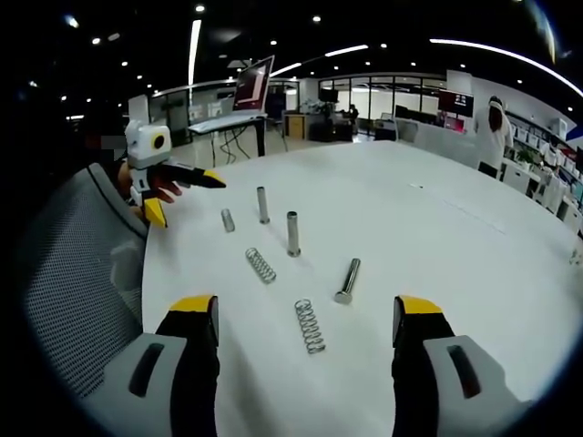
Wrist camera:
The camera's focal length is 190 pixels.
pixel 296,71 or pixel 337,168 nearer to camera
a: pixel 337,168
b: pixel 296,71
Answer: a
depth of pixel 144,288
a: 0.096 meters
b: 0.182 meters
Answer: b
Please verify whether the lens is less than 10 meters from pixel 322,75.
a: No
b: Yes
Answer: b
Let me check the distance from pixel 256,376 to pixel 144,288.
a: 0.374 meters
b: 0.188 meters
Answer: b
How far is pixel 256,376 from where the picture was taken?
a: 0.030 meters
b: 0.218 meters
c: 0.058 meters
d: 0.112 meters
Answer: d
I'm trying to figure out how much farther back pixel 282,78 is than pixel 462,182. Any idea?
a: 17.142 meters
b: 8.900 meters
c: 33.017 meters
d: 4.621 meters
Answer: d
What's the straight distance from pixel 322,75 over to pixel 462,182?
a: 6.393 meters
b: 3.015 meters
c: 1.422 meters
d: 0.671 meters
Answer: a
